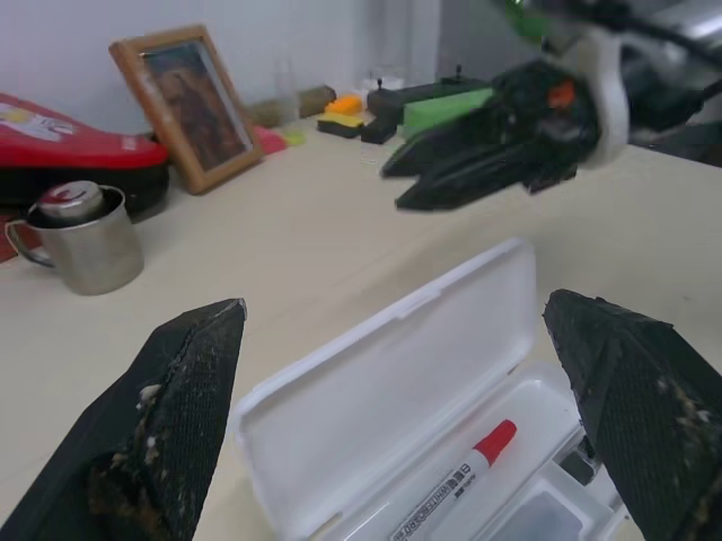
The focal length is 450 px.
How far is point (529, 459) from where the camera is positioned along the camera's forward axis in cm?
25.6

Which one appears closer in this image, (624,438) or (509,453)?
(624,438)

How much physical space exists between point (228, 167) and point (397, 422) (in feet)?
1.41

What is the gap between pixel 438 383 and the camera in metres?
0.26

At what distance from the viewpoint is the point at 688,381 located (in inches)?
2.51

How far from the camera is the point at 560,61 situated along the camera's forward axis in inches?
8.39

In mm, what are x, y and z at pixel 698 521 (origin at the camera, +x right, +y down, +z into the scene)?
(47, 34, 61)

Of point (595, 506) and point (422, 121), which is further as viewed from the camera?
point (422, 121)

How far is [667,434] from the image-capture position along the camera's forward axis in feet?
0.21

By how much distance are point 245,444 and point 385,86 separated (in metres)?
0.71

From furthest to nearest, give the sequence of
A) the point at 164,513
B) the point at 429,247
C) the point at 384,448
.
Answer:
the point at 429,247
the point at 384,448
the point at 164,513

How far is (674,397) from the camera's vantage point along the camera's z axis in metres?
0.06

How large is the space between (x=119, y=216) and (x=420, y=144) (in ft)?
0.91

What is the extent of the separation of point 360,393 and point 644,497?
155 mm

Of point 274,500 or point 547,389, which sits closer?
point 274,500

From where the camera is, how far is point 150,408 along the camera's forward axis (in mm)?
61

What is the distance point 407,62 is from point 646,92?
68.6 centimetres

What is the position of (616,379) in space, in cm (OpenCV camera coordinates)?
(4.4, 1.8, 7.6)

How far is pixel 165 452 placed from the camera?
6.2 cm

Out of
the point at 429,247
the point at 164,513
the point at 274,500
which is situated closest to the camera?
the point at 164,513

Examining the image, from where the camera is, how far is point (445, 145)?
0.25m

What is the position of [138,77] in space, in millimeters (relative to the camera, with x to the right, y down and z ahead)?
(-241, -212, 479)
